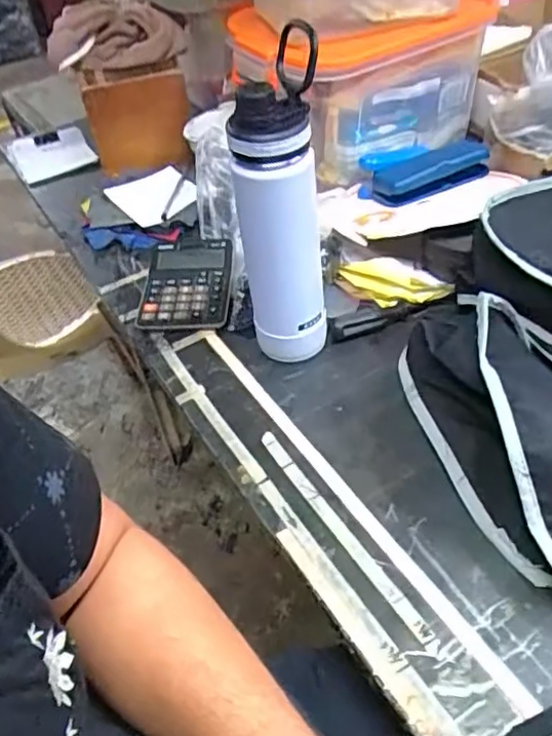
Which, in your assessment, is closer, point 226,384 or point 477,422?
point 477,422

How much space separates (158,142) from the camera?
98.1 cm

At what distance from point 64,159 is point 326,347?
2.060ft

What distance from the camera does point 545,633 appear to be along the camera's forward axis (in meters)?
0.443

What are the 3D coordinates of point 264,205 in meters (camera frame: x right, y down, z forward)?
(-0.010, -0.140, 0.557)

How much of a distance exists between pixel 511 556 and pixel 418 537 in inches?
2.87

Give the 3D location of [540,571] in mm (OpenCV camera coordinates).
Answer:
(200, 154, 470)

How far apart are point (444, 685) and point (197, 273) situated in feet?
1.758

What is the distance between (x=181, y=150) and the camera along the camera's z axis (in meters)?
0.965

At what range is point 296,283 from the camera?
2.070ft

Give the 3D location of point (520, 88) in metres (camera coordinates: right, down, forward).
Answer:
(0.339, -0.385, 0.884)

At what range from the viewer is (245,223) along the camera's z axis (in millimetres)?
590

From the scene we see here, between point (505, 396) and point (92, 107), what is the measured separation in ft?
2.260

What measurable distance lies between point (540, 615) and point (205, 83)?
971 millimetres

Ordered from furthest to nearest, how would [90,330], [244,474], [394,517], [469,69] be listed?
[90,330] → [469,69] → [244,474] → [394,517]

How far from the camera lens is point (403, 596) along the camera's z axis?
1.563 feet

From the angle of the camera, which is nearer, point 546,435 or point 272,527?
point 546,435

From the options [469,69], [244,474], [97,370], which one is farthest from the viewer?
[97,370]

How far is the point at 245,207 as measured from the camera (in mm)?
575

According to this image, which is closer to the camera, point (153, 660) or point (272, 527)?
point (153, 660)

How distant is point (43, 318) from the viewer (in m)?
1.427

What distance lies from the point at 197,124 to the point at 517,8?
629mm

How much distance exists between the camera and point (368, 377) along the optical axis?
0.641 m
